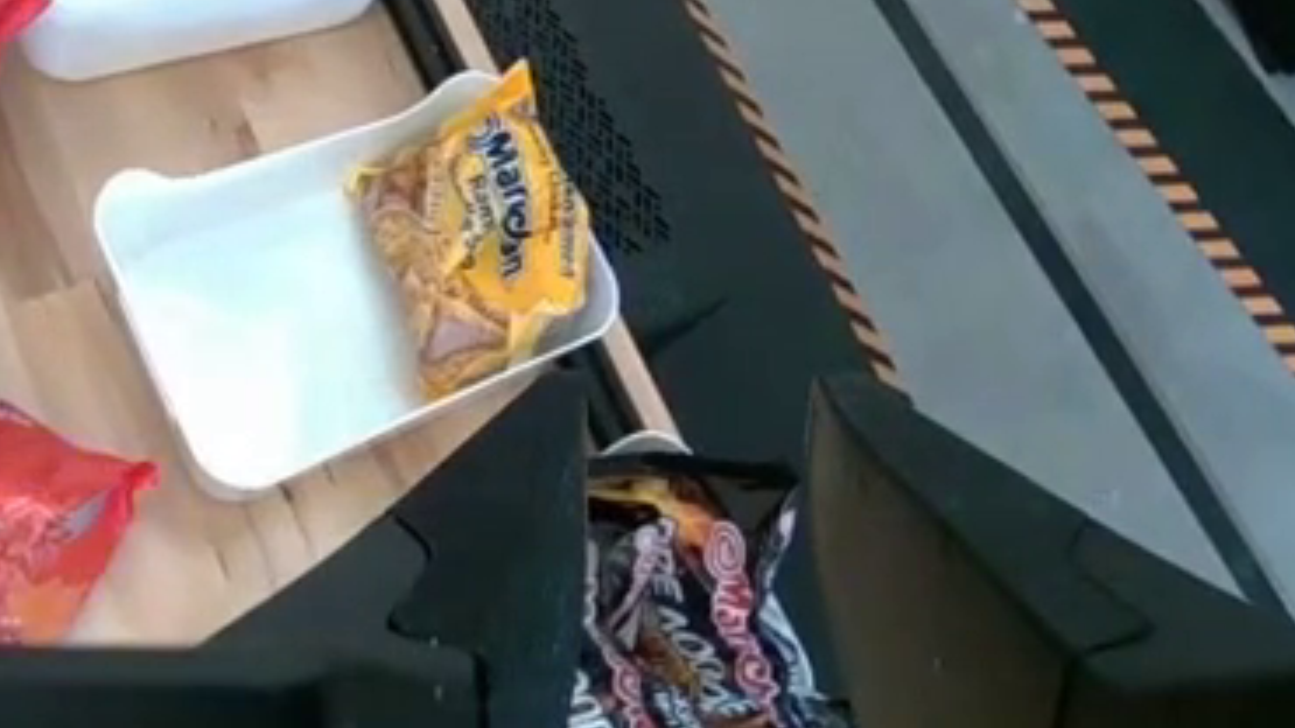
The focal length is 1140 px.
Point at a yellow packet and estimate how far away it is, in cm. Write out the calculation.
Location: (477, 211)
Edge pixels: (438, 136), (528, 356)
Span in pixels = √((528 − 438)² + (356 − 136)²) = 238 px
True span ≈ 10.9 cm
Depth = focal length × true span ÷ span in pixels = 1140 × 10.9 ÷ 238 = 52.2 cm
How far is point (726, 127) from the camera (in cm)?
173.7
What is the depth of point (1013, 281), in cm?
187.1
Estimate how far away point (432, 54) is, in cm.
60.5
